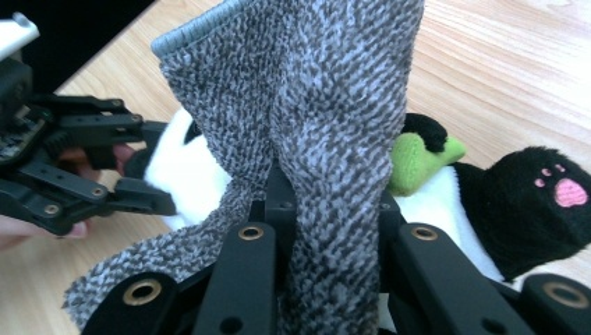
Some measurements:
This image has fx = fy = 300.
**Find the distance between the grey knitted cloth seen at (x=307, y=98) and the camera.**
~8 cm

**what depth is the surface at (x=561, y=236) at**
~11 cm

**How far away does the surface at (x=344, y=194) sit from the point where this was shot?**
~7 cm

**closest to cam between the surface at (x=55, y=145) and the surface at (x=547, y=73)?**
the surface at (x=55, y=145)

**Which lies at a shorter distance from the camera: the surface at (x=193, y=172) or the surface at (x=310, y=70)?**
the surface at (x=310, y=70)

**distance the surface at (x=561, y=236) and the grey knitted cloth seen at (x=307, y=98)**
~11 cm

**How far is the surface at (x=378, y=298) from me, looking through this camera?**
~7 cm

